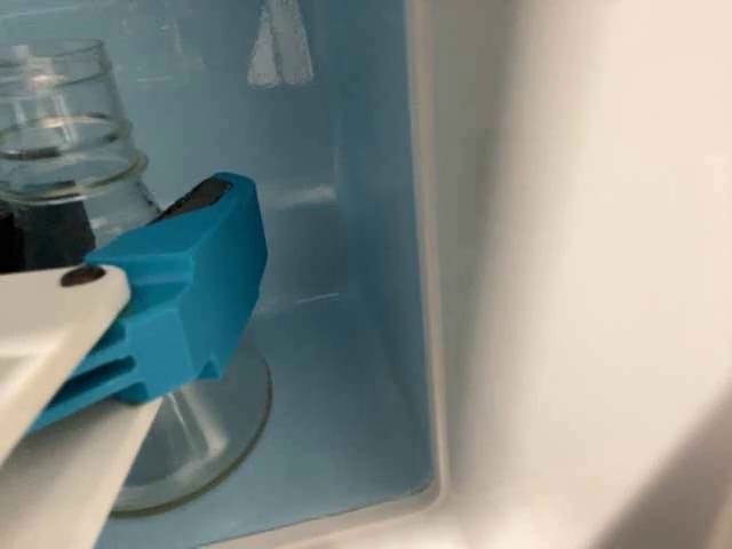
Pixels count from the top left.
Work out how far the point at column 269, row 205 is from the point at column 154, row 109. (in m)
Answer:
0.060 m
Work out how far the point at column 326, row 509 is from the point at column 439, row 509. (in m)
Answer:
0.034 m
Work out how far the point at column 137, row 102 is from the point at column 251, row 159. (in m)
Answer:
0.049 m
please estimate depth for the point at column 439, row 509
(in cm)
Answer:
14.6 cm
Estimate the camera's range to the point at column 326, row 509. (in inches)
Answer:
6.0 in
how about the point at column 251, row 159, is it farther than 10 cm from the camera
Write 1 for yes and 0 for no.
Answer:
1
